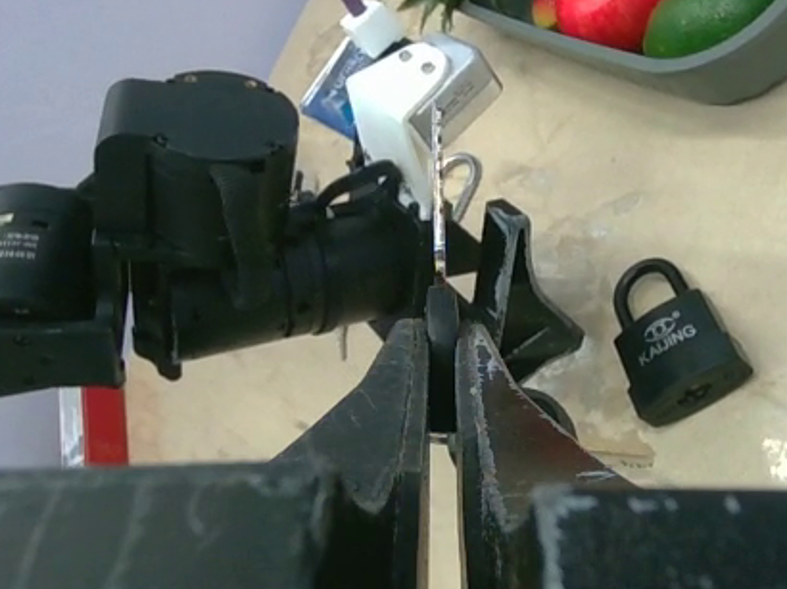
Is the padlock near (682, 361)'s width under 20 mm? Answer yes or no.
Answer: no
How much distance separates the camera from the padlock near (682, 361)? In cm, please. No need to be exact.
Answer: The padlock near (682, 361) sits about 36 cm away.
